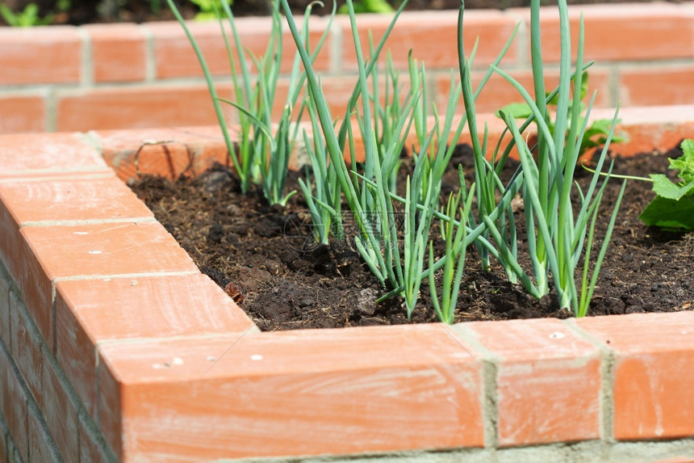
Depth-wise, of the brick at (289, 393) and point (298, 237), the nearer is the brick at (289, 393).
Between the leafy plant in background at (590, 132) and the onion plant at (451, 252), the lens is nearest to the onion plant.
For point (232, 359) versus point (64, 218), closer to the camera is point (232, 359).
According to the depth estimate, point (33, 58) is 2.04 m from the camera.
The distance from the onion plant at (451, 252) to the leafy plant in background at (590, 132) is 0.55 m.
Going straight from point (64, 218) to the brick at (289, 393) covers 0.39 m.
